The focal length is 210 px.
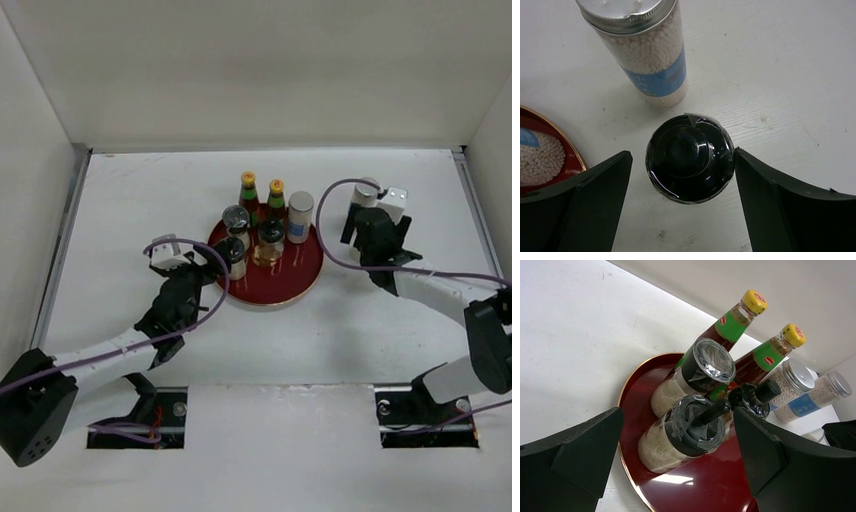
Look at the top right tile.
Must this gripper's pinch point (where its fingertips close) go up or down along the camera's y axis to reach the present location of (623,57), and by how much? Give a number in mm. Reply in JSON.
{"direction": "up", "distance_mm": 68}

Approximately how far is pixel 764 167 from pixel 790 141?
6.10 inches

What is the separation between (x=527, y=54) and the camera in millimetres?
275

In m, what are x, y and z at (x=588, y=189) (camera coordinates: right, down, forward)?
(-0.043, 0.027, 0.089)

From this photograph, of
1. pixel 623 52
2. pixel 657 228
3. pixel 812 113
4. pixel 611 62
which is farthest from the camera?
pixel 611 62

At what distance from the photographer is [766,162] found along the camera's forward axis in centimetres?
23.3

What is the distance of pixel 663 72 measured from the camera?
0.552 ft

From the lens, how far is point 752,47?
0.864 feet

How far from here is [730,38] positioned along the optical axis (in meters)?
0.268

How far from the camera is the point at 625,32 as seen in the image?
0.116 meters

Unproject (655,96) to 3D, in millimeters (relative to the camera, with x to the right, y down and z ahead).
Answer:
(-34, -32, 213)

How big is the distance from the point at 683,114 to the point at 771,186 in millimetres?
175

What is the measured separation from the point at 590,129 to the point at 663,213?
131 millimetres

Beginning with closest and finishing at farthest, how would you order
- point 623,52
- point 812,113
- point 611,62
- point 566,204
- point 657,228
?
point 566,204
point 623,52
point 657,228
point 812,113
point 611,62

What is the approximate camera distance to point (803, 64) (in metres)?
0.256

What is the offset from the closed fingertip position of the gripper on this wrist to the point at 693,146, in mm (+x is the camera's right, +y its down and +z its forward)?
(7, -11, -53)

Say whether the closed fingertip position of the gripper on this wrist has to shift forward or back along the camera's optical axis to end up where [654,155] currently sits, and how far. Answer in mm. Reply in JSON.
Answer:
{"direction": "back", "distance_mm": 24}

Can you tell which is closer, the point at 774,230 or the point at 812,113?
the point at 774,230

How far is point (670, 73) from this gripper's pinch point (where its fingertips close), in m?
0.072

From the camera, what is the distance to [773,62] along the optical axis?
0.847 ft

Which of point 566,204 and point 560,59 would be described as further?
point 560,59

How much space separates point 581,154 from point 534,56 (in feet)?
0.500

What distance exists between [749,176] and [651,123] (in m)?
0.157

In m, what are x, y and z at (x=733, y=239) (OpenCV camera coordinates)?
(0.047, 0.118, 0.217)

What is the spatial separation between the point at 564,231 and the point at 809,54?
300mm

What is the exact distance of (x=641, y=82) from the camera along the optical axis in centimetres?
18.0

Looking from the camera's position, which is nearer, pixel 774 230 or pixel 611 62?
pixel 774 230
